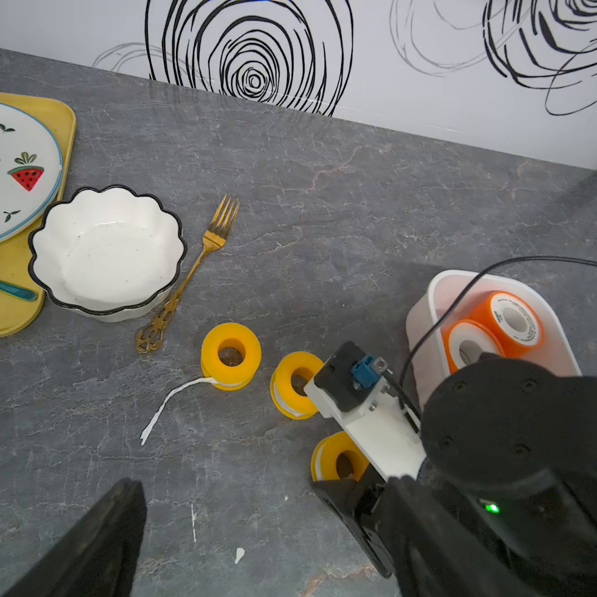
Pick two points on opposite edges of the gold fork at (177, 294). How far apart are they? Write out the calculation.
Physical size ≈ 21.8 cm
Opposite edges: (140, 353), (237, 200)
Size in the image = sqrt((237 - 140)^2 + (353 - 200)^2) = 181 px
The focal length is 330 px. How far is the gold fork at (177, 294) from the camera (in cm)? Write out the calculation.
Depth = focal length * physical size / size in the image = 330 * 21.8 / 181 = 39.7 cm
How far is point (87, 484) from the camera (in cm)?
27.3
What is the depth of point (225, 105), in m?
0.519
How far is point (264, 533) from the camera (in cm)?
28.3
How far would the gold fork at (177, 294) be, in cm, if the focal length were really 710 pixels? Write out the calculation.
Depth = focal length * physical size / size in the image = 710 * 21.8 / 181 = 85.5 cm
